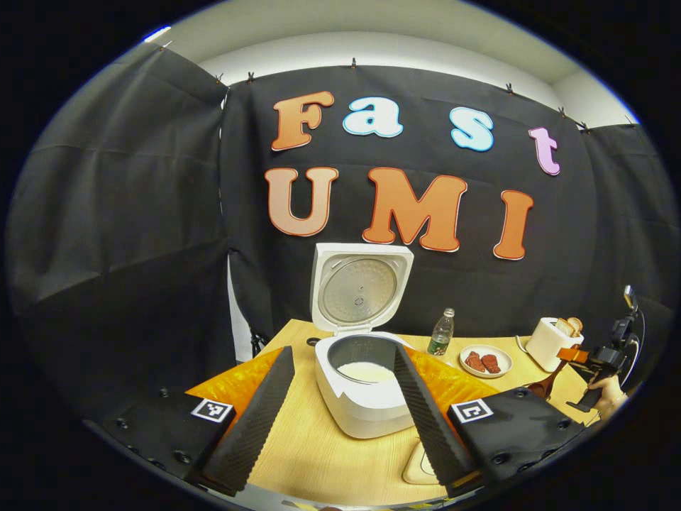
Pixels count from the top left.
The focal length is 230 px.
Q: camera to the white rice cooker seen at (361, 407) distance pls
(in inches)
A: The depth is 10.8 in.
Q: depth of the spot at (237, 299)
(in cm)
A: I'd estimate 104.2 cm.
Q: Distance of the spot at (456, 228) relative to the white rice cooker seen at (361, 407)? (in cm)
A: 73.3 cm
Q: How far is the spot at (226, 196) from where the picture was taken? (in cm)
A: Its depth is about 95.3 cm.
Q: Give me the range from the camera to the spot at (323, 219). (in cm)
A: Looks like 87.4 cm.
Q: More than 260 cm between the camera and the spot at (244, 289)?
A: No
